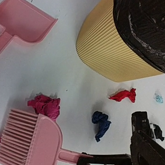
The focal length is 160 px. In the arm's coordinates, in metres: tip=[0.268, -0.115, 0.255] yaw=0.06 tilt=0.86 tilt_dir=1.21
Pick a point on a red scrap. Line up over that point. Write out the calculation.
Red scrap: at (123, 95)
Going straight down, the gripper lands at: (12, 121)
Gap right in the picture ≈ 0.298 m
Gap up in the picture ≈ 0.063 m
Picture right, in the arm's axes = (cos(yaw), sin(yaw)) = (cos(0.06), sin(0.06)) = (0.998, 0.060)
Picture up, in the arm's axes = (-sin(yaw), cos(yaw)) = (-0.060, 0.998)
Move = gap right · picture right + gap up · picture up = 0.298 · (0.998, 0.060) + 0.063 · (-0.060, 0.998) = (0.294, 0.081) m
Goal = tip + move = (0.268, -0.115) + (0.294, 0.081) = (0.562, -0.034) m
Length of the move = √(0.294² + 0.081²) = 0.305 m
Lined up to begin with (within 0.02 m)? 0.305 ≥ 0.02, so no
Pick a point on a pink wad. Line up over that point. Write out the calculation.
Pink wad: at (44, 105)
Going straight down, the gripper lands at: (12, 121)
Gap right in the picture ≈ 0.067 m
Gap up in the picture ≈ 0.035 m
Picture right, in the arm's axes = (cos(yaw), sin(yaw)) = (cos(0.06), sin(0.06)) = (0.998, 0.060)
Picture up, in the arm's axes = (-sin(yaw), cos(yaw)) = (-0.060, 0.998)
Move = gap right · picture right + gap up · picture up = 0.067 · (0.998, 0.060) + 0.035 · (-0.060, 0.998) = (0.065, 0.039) m
Goal = tip + move = (0.268, -0.115) + (0.065, 0.039) = (0.333, -0.076) m
Length of the move = √(0.065² + 0.039²) = 0.076 m
Lined up to begin with (within 0.02 m)? 0.076 ≥ 0.02, so no
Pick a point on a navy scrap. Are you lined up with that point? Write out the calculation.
Navy scrap: at (101, 123)
Going straight down, the gripper lands at: (12, 121)
Gap right in the picture ≈ 0.216 m
Gap up in the picture ≈ -0.009 m
Picture right, in the arm's axes = (cos(yaw), sin(yaw)) = (cos(0.06), sin(0.06)) = (0.998, 0.060)
Picture up, in the arm's axes = (-sin(yaw), cos(yaw)) = (-0.060, 0.998)
Move = gap right · picture right + gap up · picture up = 0.216 · (0.998, 0.060) + (-0.009) · (-0.060, 0.998) = (0.216, 0.004) m
Goal = tip + move = (0.268, -0.115) + (0.216, 0.004) = (0.484, -0.111) m
Length of the move = √(0.216² + 0.004²) = 0.216 m
Lined up (within 0.02 m)? 0.216 ≥ 0.02, so no
